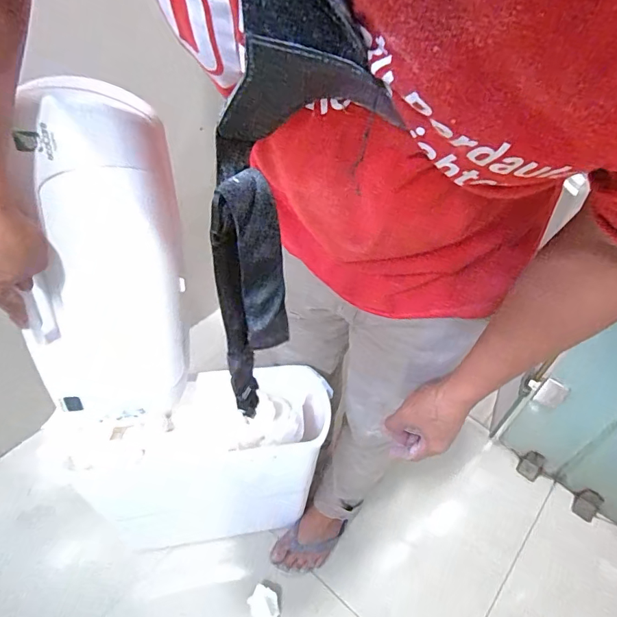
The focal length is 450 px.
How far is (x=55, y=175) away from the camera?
448 millimetres

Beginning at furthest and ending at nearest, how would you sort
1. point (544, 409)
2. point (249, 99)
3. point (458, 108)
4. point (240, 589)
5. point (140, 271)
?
point (544, 409) > point (240, 589) > point (140, 271) > point (249, 99) > point (458, 108)

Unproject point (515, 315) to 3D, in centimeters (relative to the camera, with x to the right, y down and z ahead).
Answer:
(19.8, 0.7, 42.5)

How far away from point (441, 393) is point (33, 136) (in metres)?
0.472

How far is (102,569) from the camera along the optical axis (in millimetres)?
957

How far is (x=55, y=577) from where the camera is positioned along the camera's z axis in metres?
0.933

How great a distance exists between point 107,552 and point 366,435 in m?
0.670

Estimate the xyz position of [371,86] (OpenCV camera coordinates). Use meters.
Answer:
(0.033, -0.113, 0.236)

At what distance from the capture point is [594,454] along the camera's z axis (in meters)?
0.988

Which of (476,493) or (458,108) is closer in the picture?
(458,108)

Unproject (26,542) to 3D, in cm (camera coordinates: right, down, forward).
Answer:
(-58.8, 49.1, 95.8)

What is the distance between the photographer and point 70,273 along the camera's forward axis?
1.631 ft

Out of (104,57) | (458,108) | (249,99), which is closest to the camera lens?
(458,108)

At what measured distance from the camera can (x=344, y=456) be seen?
882 millimetres

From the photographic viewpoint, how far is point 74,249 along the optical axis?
48.5 centimetres

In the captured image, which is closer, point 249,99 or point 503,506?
point 249,99

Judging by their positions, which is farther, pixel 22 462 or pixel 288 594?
pixel 22 462

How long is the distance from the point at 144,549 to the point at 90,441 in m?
0.439

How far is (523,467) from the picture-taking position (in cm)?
111.9

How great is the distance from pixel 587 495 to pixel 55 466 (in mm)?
1251

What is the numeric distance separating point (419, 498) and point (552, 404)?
401mm

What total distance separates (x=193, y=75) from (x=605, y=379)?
1.034 m

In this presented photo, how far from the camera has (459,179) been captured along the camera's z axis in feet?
0.833
